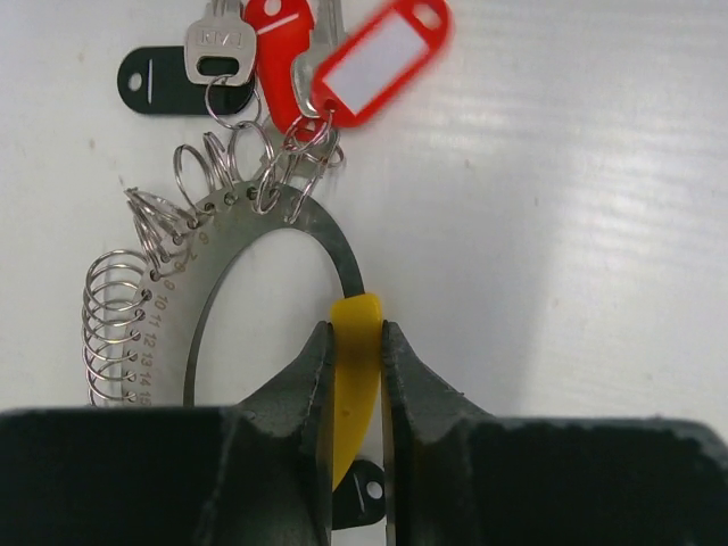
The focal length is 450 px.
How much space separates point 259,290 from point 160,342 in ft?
0.145

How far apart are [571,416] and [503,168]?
8.6 centimetres

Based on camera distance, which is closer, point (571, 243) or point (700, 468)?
point (700, 468)

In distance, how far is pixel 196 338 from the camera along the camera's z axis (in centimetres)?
16.3

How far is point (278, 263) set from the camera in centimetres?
15.3

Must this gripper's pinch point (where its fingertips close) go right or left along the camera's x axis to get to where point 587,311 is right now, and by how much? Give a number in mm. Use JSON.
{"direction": "right", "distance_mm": 70}

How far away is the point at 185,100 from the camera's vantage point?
0.480ft

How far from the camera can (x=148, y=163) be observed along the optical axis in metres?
0.154

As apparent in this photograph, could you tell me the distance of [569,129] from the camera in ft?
0.430

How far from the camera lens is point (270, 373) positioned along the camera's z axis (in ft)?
0.531

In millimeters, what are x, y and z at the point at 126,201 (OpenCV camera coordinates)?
(-85, -27, 158)

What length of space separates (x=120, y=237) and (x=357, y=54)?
105mm

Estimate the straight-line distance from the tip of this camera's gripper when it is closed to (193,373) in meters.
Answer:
0.069

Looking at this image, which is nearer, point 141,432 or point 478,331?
point 141,432

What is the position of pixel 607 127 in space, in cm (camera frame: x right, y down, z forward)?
(7.1, -4.4, 13.0)

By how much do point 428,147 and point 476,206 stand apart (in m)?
0.024

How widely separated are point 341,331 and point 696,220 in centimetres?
11.1

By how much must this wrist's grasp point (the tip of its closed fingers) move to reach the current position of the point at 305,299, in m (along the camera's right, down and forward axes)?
(-0.020, -0.010, 0.004)

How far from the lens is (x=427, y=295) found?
0.483 ft

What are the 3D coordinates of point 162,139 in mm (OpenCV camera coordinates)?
(-69, -47, 152)

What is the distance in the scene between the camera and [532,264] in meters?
0.140

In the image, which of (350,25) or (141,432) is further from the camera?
(350,25)

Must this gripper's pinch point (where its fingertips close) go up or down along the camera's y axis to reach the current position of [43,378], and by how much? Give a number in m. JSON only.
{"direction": "down", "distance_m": 0.023}

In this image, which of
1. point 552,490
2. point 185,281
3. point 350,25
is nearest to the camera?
point 552,490

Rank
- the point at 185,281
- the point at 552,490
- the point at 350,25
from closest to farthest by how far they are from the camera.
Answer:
the point at 552,490
the point at 350,25
the point at 185,281

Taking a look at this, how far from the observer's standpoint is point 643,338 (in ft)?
0.456

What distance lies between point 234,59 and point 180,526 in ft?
0.470
